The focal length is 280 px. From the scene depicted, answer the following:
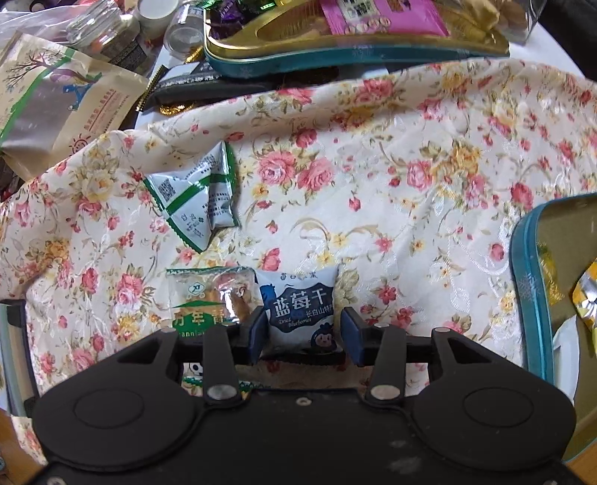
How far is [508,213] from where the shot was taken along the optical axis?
0.542 ft

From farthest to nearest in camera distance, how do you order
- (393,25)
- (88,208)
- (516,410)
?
(88,208) → (393,25) → (516,410)

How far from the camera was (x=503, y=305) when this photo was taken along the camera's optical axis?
0.493ft

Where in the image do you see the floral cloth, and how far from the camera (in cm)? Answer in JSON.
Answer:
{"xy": [392, 168], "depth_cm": 18.4}

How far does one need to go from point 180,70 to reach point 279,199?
0.160m

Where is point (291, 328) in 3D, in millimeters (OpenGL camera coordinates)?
(-8, -44, -142)

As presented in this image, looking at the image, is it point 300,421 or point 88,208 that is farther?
point 88,208

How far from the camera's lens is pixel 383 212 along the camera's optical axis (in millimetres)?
175

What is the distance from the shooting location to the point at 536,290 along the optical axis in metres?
0.128

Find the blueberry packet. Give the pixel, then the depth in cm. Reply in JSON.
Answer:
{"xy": [298, 304], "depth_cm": 14.5}

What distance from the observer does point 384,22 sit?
0.159 metres

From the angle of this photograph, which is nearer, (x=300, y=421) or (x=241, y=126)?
(x=300, y=421)

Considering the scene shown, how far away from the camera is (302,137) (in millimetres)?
194

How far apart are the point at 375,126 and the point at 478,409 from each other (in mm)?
196

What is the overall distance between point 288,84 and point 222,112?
61 mm

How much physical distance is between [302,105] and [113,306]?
0.205 metres

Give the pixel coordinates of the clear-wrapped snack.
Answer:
[209, 298]

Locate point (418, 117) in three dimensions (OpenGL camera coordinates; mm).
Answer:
(90, 102, -193)

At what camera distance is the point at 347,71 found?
0.639 ft

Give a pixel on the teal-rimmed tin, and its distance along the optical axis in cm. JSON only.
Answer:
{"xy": [529, 283], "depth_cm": 13.4}

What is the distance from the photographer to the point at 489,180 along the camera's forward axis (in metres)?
0.174
